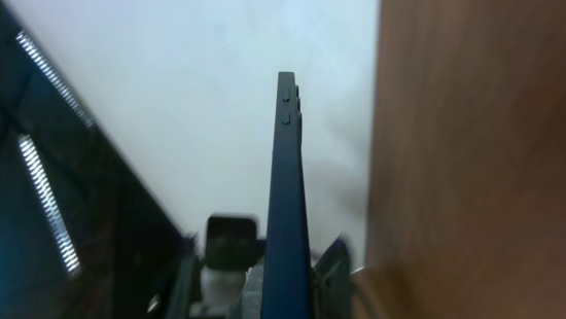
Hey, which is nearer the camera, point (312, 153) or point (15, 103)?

point (312, 153)

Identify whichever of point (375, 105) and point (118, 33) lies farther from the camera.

point (375, 105)

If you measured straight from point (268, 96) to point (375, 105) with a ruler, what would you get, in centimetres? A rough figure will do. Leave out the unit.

18

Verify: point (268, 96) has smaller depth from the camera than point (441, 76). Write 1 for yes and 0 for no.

0

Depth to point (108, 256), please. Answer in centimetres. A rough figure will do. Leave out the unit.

221

